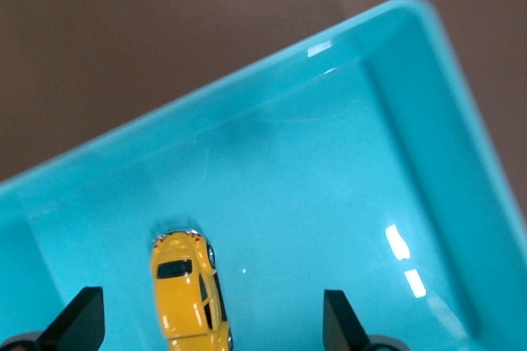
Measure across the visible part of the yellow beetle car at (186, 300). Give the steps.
True span: about 4.6 cm
Opposite edges: (157, 307), (220, 294)
Span in pixels = sqrt((220 - 157)^2 + (307 - 294)^2) = 64 px
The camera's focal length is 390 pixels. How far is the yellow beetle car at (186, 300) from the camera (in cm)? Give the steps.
Depth = focal length * true span / span in pixels = 390 * 4.6 / 64 = 28.0 cm
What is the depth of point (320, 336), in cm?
29.2
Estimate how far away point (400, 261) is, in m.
0.281
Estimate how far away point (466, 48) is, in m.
0.266
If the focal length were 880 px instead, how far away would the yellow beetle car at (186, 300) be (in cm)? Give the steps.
Depth = focal length * true span / span in pixels = 880 * 4.6 / 64 = 63.2 cm
